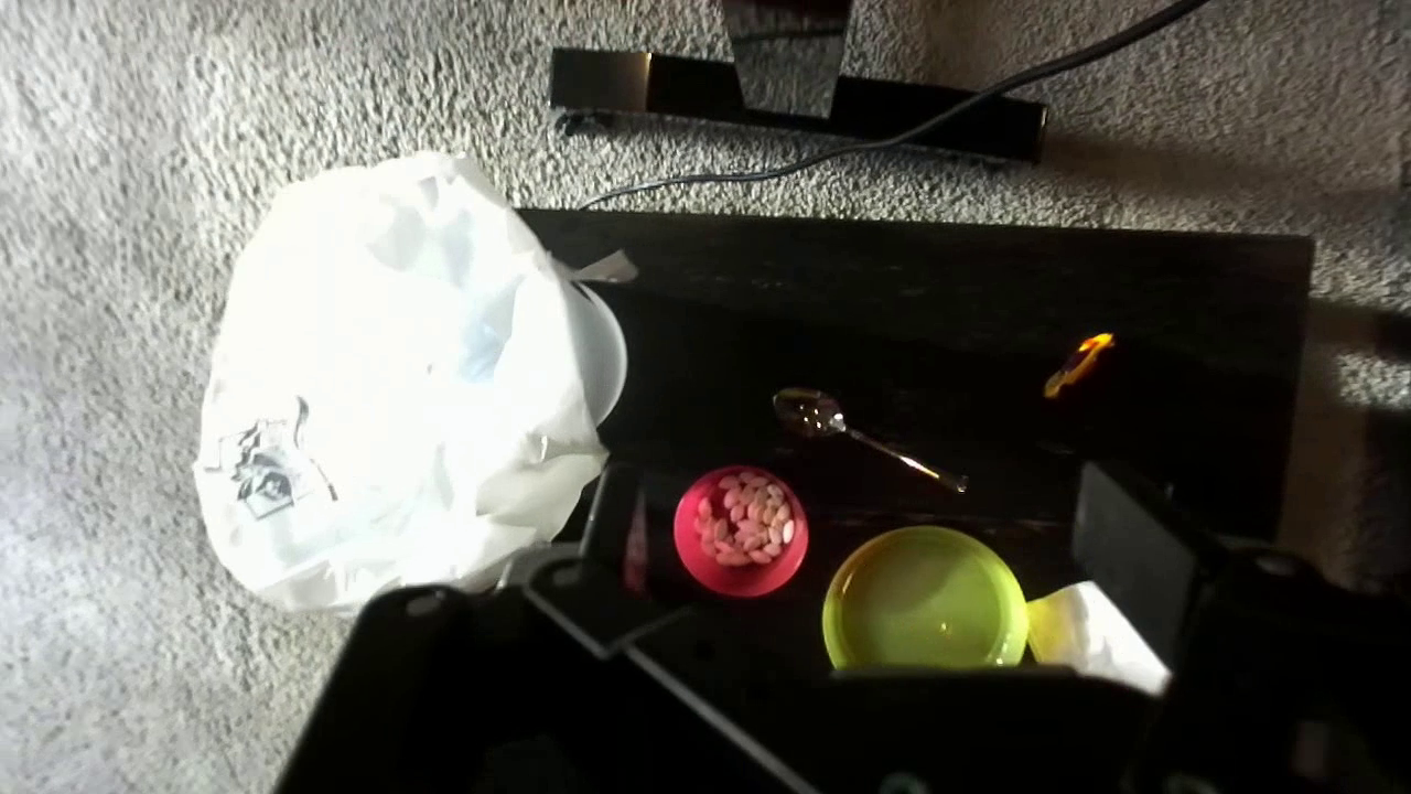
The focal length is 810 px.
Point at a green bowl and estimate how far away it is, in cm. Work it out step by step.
Position in the image: (923, 604)
Edge pixels: (825, 598), (1022, 596)
Apparent size = √((1022 − 825)² + (598 − 596)²) = 197 px
Physical size ≈ 18.0 cm
Depth = focal length × physical size / apparent size = 810 × 18.0 / 197 = 74.0 cm
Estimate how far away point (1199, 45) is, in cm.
107.5
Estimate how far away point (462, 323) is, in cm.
48.4
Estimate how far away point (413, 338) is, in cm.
48.6
